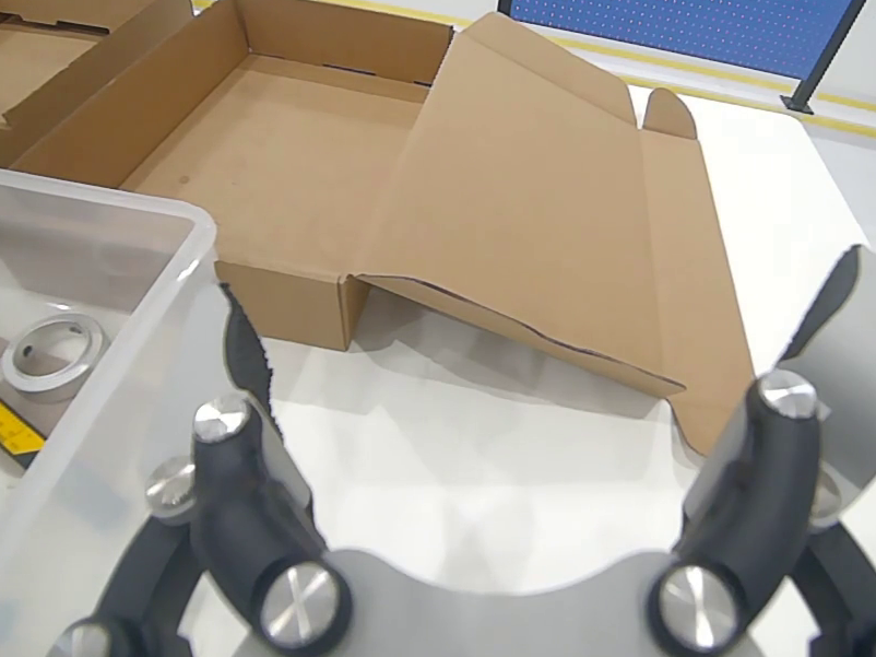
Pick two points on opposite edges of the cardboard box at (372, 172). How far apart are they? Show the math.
Real span: about 47.9 cm
Edges: (92, 98), (727, 267)
Span in the image = sqrt((727 - 92)^2 + (267 - 98)^2) = 657 px
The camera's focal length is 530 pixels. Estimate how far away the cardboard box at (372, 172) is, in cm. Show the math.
Depth = focal length * real span / span in the image = 530 * 47.9 / 657 = 38.6 cm
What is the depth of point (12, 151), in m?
0.325
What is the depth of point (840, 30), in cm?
224.6
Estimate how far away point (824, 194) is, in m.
0.512
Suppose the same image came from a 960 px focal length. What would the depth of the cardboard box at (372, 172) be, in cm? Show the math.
Depth = focal length * real span / span in the image = 960 * 47.9 / 657 = 70.0 cm
